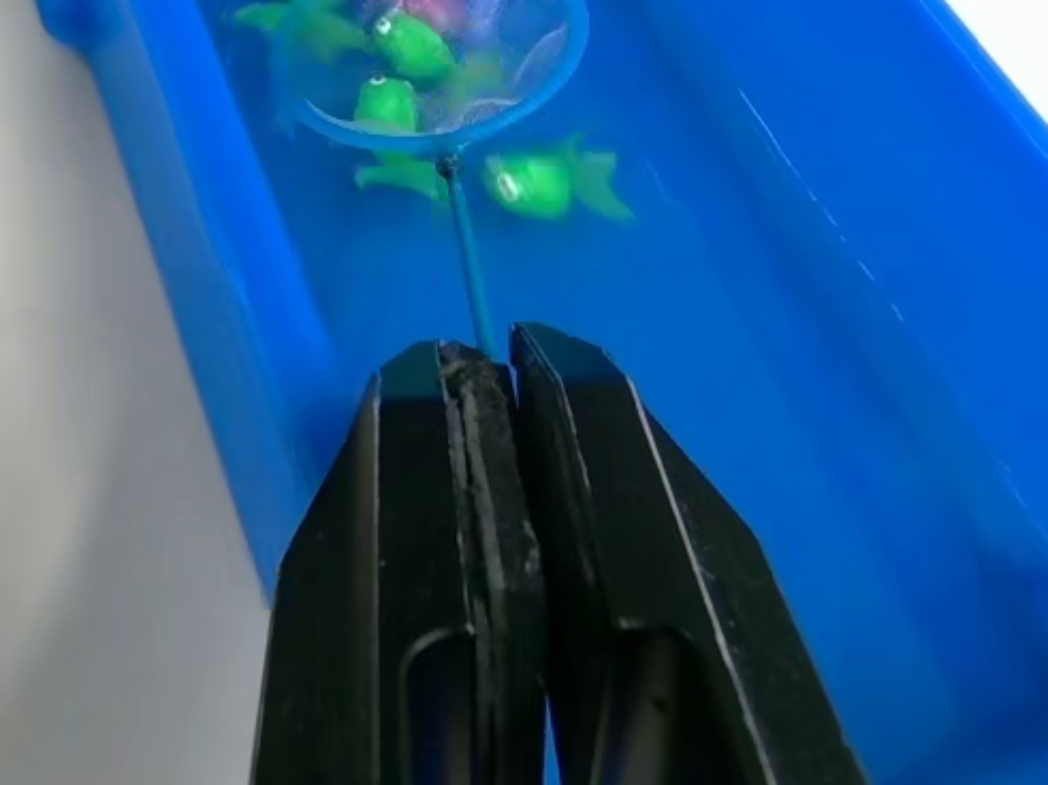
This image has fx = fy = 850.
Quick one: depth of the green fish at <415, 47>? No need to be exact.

approximately 20 centimetres

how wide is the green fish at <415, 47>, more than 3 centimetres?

no

